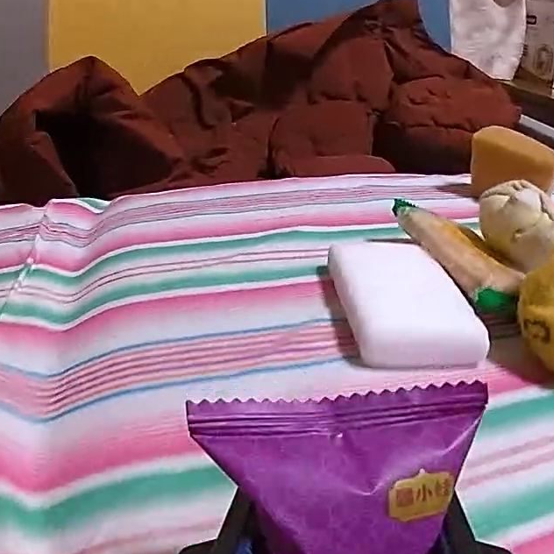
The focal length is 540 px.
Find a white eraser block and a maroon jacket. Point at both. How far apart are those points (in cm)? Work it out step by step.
White eraser block: pixel (408, 305), depth: about 24.0 cm
Maroon jacket: pixel (251, 113), depth: about 81.2 cm
Offset in the image plane: about 41.7 cm
Depth offset = 81.2 - 24.0 = 57.2 cm
Straight-line distance = sqrt(offset in the image plane^2 + depth offset^2) = sqrt(41.7^2 + 57.2^2) = 70.8 cm
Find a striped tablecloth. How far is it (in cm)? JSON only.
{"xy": [49, 445], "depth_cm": 18.4}
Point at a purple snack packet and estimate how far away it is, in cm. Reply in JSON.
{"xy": [346, 490], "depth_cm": 9.1}
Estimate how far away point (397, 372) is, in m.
0.229
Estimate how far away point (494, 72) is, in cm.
110.1
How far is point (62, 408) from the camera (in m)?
0.199
